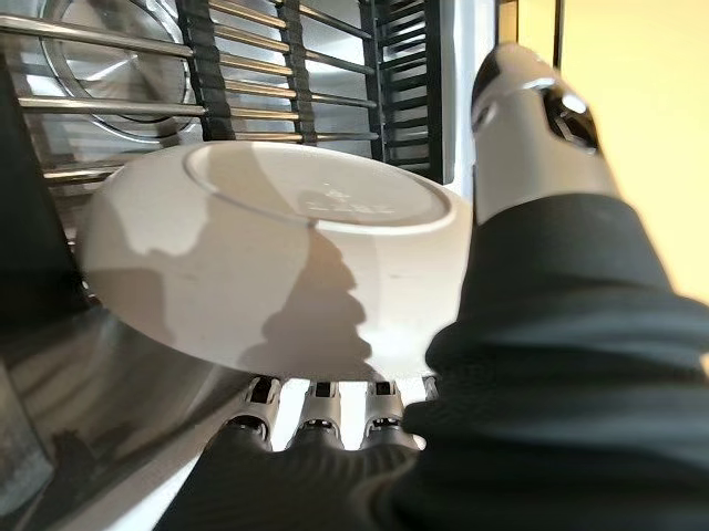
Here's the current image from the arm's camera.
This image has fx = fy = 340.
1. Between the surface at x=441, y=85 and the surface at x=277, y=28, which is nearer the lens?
The surface at x=277, y=28, by the look of it.
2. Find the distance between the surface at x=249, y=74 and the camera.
Roughly 24 centimeters from the viewpoint.
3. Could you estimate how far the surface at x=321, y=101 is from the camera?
Approximately 30 centimeters.
